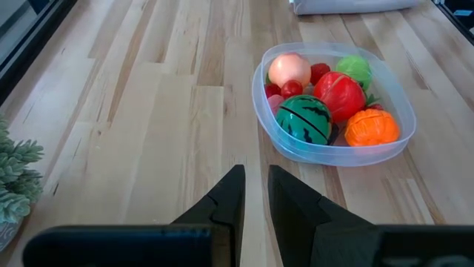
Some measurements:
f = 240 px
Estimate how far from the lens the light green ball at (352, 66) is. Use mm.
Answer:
293 millimetres
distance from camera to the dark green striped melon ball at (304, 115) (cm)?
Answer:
24.0 centimetres
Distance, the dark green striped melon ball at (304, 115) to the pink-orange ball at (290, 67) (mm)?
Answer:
78 millimetres
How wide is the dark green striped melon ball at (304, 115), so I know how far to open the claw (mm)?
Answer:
57 millimetres
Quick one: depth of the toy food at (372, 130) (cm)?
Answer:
23.9 centimetres
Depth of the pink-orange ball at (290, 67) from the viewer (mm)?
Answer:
287 millimetres
